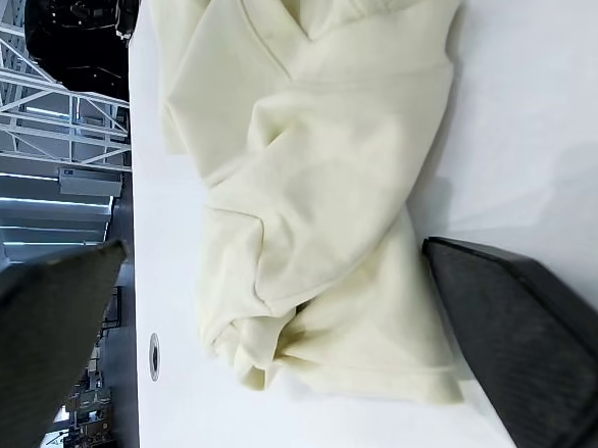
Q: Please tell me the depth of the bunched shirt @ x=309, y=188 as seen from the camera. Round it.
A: Estimated at 11cm.
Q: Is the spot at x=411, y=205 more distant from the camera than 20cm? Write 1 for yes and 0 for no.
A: 0
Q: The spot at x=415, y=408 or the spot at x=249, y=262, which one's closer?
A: Looks like the spot at x=415, y=408.
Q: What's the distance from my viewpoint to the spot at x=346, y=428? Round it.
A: Looks like 12cm.
